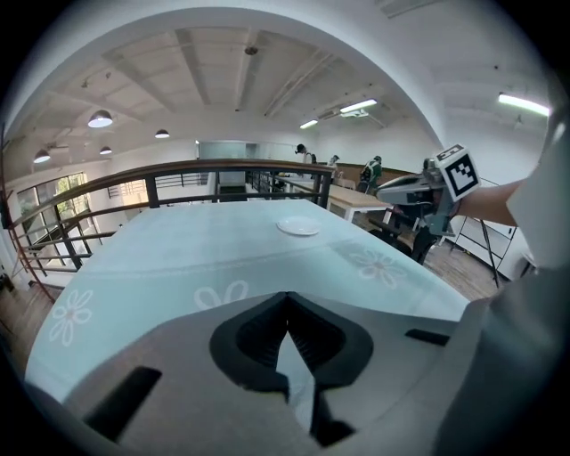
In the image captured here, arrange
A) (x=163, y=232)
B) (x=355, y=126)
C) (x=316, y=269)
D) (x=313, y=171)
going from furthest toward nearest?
(x=355, y=126)
(x=313, y=171)
(x=163, y=232)
(x=316, y=269)

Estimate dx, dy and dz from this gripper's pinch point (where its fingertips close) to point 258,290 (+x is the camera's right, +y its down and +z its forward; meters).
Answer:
(-0.056, 0.064, 0.120)

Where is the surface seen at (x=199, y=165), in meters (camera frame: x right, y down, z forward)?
(-0.499, -0.360, 0.665)

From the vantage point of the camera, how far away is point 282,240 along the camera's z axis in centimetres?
39.6

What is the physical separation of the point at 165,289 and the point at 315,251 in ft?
1.172

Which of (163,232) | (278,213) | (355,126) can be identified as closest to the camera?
(163,232)

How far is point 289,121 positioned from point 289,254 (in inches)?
266.87

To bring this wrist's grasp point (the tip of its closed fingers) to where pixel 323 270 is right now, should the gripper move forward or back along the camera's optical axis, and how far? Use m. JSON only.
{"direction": "forward", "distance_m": 0.183}

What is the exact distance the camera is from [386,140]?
3185 millimetres

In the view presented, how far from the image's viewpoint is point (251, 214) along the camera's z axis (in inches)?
22.52

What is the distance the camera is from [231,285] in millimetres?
234

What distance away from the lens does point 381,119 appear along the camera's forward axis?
2.945 m

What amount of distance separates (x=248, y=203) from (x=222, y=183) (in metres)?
6.291

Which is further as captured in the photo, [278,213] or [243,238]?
[278,213]

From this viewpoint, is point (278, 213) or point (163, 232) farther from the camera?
point (278, 213)

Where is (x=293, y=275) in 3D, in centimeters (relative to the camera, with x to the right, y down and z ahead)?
(1.8, 10.3, 27.3)

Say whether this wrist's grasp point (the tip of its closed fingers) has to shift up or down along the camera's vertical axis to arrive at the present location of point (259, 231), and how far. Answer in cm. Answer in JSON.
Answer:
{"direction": "up", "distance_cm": 4.0}

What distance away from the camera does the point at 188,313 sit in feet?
0.545

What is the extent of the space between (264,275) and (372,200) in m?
1.439

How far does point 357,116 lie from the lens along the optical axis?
2.971 m

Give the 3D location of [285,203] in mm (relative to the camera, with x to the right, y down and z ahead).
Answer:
(3, -136, 770)

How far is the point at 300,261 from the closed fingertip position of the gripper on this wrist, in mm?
212

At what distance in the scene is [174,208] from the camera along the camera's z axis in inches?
23.06

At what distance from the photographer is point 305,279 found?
0.266m

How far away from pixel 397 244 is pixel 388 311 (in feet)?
3.986

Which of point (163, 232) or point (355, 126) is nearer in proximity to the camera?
point (163, 232)

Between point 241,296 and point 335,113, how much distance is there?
492.7cm
